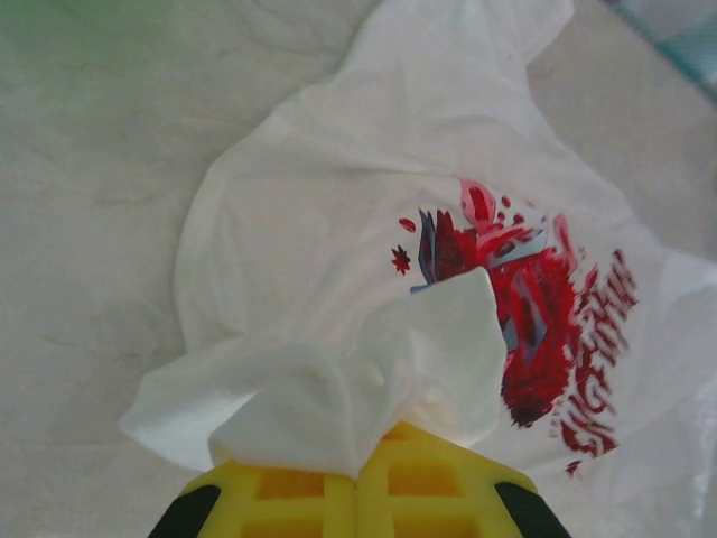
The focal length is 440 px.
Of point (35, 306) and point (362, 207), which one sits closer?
point (35, 306)

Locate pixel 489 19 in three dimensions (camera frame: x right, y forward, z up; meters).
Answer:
(0.126, 0.401, 0.231)

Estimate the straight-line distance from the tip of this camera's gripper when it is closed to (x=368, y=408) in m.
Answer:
0.02

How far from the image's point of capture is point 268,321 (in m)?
0.29

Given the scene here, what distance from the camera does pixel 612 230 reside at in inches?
17.83

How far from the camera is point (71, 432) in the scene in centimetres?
23.6

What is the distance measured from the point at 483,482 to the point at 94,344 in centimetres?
24.4

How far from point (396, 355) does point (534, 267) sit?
349 millimetres

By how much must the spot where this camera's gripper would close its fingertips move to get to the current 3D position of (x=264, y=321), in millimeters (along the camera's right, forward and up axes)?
(-57, 194, 2)

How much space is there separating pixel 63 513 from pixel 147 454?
47 millimetres

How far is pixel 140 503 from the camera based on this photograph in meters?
0.25

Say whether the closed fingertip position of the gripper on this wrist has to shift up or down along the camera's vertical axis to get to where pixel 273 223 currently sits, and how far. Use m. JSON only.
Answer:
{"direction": "up", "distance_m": 0.067}

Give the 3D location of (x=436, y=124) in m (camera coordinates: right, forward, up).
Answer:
(0.070, 0.363, 0.121)

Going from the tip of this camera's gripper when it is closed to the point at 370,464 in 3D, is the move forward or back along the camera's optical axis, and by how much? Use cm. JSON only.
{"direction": "back", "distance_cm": 2.4}

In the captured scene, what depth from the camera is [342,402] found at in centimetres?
7.8

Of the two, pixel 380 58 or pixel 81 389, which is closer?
pixel 81 389

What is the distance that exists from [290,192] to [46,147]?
0.14 metres

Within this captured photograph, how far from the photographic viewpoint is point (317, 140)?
315mm

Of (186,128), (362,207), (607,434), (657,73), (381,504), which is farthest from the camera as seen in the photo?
(657,73)

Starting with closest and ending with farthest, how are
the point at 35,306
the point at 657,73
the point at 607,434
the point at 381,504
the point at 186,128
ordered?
the point at 381,504 < the point at 35,306 < the point at 186,128 < the point at 607,434 < the point at 657,73

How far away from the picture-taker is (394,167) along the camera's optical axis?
34.2 cm

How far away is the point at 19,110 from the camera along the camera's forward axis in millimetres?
238

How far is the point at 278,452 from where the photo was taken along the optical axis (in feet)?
0.24

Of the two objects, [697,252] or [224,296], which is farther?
[697,252]

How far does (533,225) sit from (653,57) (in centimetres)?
30.5

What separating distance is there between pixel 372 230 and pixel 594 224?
10.09 inches

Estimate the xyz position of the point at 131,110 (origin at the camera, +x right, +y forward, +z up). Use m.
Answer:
(-0.133, 0.263, 0.097)
